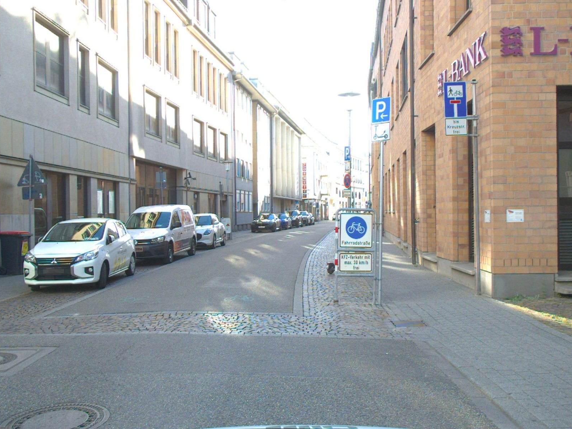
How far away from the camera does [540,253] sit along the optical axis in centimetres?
1014

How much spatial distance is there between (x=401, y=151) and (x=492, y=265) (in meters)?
12.5

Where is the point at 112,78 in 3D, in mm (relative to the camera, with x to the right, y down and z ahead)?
(-7054, -5245, 23329)

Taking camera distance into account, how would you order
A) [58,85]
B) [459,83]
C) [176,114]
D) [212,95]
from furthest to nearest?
[212,95], [176,114], [58,85], [459,83]

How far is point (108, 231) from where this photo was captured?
13391 millimetres

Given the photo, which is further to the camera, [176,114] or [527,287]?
[176,114]

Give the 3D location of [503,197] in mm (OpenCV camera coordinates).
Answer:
(3767, -281, 10041)

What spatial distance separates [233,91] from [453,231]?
34.2m

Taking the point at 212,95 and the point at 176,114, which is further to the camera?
the point at 212,95

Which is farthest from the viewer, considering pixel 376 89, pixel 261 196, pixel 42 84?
pixel 261 196

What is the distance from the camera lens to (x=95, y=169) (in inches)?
836

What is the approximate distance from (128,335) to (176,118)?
85.4 feet

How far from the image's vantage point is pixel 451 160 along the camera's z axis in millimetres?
13000

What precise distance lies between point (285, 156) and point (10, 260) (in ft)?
181

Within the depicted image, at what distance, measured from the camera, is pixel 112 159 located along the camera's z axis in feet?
75.0

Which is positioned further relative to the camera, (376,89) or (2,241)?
(376,89)

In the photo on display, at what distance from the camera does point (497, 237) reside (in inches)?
400

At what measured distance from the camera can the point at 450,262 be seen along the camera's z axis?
1314 centimetres

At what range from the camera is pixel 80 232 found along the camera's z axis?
46.9 feet

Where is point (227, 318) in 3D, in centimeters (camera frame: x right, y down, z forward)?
(-87, 149, 868)

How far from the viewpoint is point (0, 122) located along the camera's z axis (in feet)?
48.3

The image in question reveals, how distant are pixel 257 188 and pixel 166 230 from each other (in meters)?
36.4

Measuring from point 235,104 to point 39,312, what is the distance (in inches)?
1470
